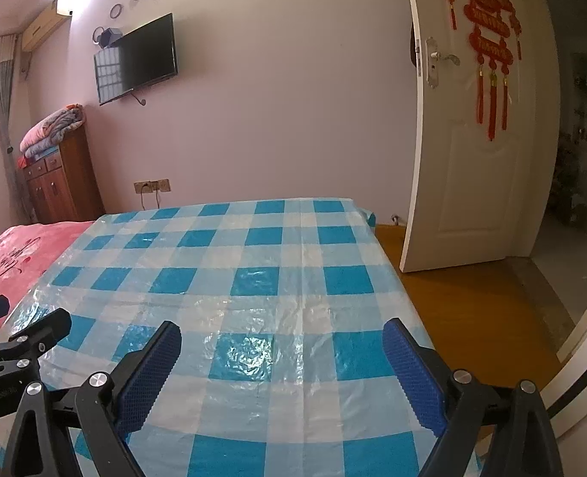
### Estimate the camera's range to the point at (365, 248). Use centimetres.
38.0 centimetres

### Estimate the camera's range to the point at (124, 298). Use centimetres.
29.0 centimetres

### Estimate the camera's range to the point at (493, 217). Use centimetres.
108.5 centimetres

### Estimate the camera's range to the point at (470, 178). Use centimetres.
98.1 centimetres

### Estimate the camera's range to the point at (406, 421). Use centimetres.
15.8 centimetres

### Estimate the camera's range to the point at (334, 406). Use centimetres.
17.8 centimetres

